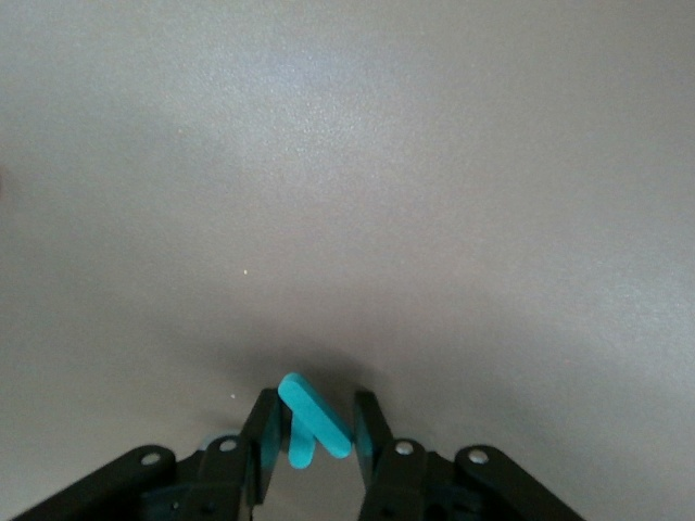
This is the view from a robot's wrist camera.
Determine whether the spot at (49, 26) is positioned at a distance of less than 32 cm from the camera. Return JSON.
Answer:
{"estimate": true}
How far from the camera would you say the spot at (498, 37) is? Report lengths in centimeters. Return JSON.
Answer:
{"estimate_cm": 14.6}
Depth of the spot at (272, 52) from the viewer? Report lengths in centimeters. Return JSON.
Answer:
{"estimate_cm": 14.9}
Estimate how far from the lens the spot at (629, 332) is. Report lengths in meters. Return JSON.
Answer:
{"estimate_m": 0.150}
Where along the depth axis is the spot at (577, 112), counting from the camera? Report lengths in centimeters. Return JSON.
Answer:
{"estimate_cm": 14.6}
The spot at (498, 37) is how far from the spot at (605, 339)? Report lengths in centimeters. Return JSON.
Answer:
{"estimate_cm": 11.4}
